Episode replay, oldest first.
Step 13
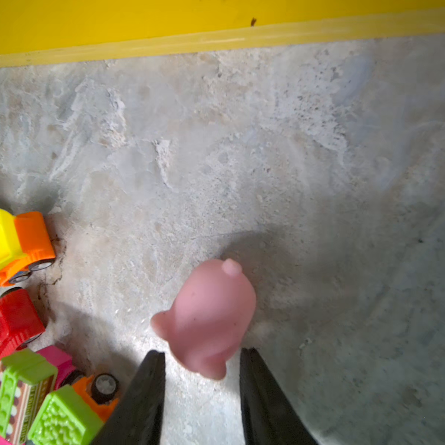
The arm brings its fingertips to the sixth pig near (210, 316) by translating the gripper 0 cm right, 2 cm up and 0 cm forward.
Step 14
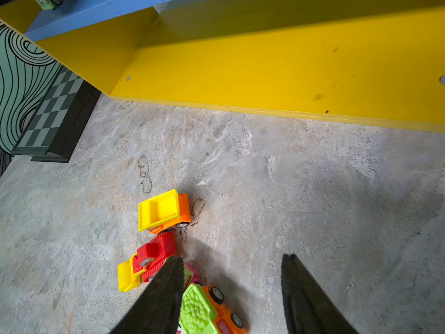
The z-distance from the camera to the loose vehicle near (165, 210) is 20 cm.
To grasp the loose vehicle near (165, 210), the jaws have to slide left.
